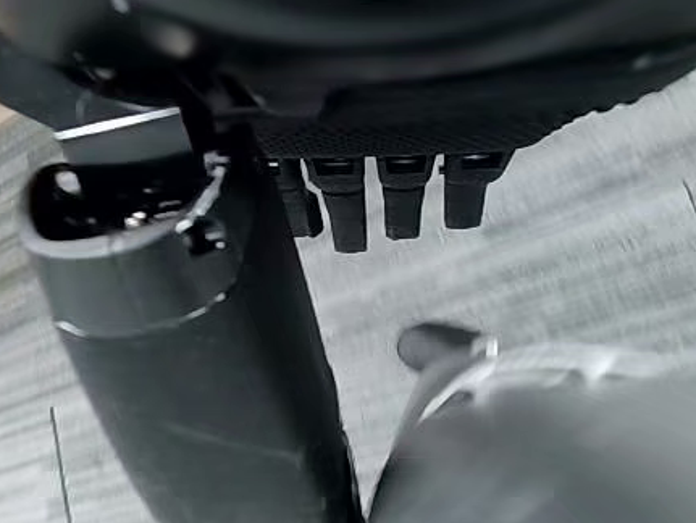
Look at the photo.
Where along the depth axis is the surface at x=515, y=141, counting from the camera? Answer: 8.1 centimetres
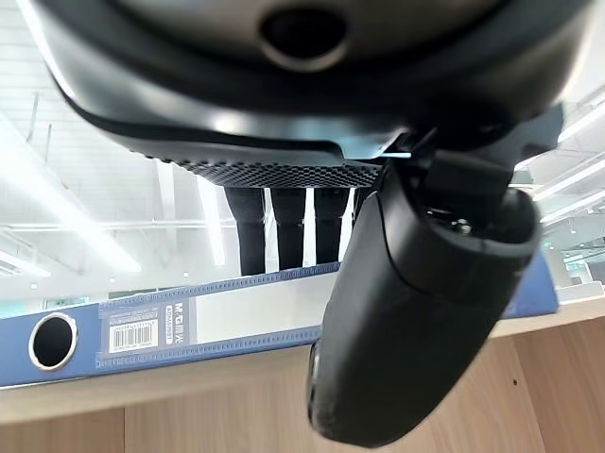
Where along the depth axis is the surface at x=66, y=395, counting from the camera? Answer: 12.3 centimetres
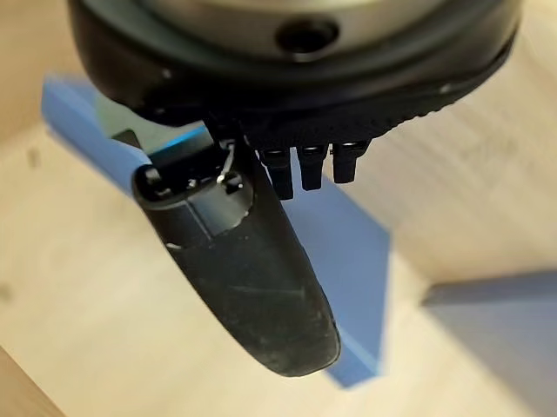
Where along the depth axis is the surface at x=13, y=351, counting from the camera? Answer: 23.2 centimetres
